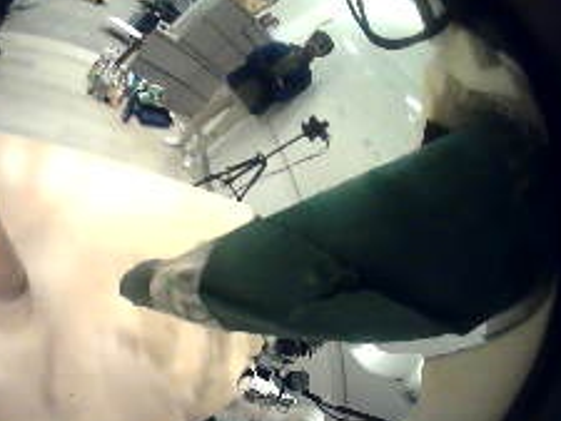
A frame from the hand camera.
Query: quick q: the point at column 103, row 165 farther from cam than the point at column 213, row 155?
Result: No.
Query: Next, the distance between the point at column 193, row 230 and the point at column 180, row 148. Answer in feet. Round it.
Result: Roughly 6 feet.
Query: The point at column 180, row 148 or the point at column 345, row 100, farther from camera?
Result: The point at column 180, row 148.
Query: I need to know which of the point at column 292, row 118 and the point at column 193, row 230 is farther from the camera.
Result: The point at column 292, row 118.
